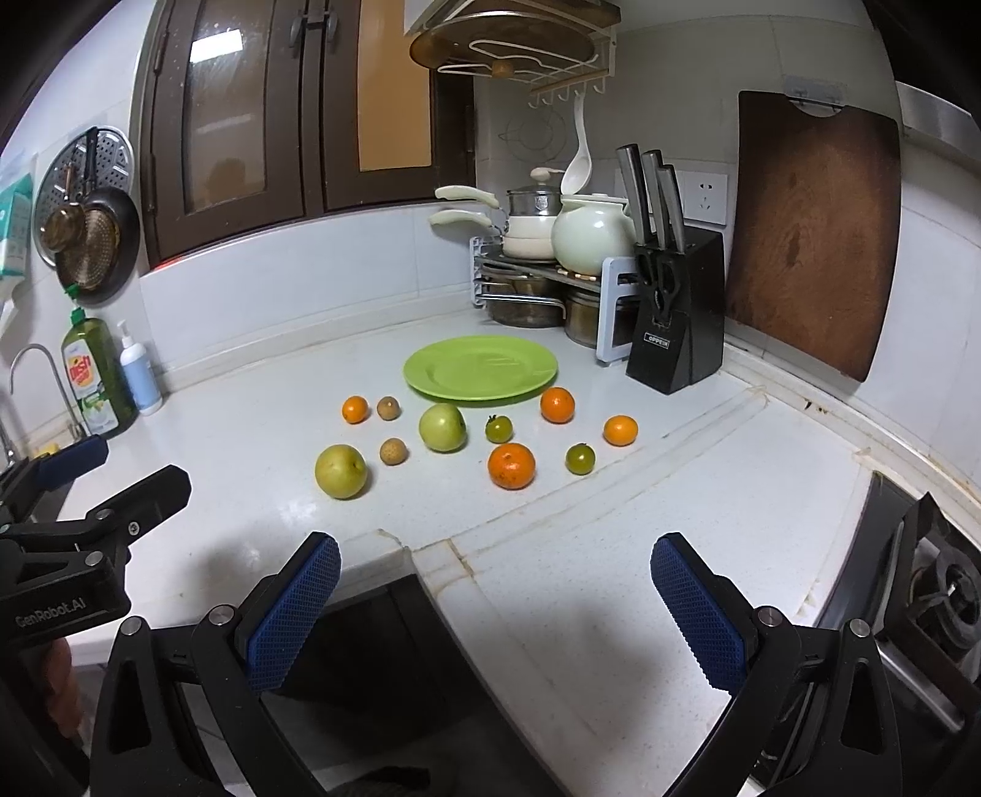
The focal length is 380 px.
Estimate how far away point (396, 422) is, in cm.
44.3
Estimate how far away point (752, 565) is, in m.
0.246
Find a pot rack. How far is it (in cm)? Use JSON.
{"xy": [540, 270], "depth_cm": 60.9}
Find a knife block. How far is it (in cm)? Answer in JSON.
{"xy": [678, 331], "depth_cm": 44.9}
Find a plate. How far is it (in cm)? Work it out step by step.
Position in the image: (480, 368)
Opposite edges: (403, 374), (557, 363)
Size in pixels = sqrt((557 - 403)**2 + (374 - 363)**2) = 154 px
Actual size ~ 21.9 cm
Distance from the camera = focal length * actual size / size in pixels = 380 * 21.9 / 154 = 54.0 cm
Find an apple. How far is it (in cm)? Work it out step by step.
Position in the image: (443, 428)
Opposite edges: (434, 404), (450, 453)
Size in pixels = sqrt((450 - 434)**2 + (453 - 404)**2) = 52 px
Actual size ~ 5.1 cm
Distance from the camera = focal length * actual size / size in pixels = 380 * 5.1 / 52 = 37.3 cm
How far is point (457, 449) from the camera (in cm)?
39.8
